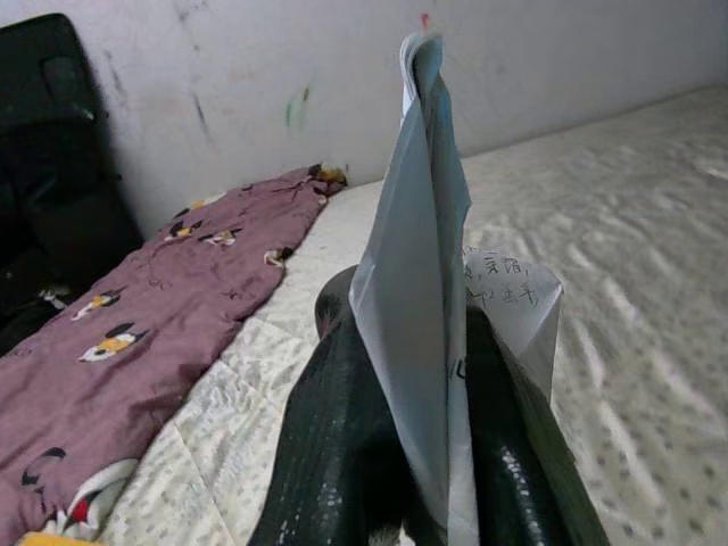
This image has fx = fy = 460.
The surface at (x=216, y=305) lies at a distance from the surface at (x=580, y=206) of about 0.63 m.
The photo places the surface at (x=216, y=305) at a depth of 0.79 m.
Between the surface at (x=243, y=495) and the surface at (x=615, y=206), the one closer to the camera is the surface at (x=243, y=495).
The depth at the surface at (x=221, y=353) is 0.67 m.
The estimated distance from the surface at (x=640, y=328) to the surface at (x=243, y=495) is 0.40 m.
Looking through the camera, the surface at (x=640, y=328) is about 0.45 m away.
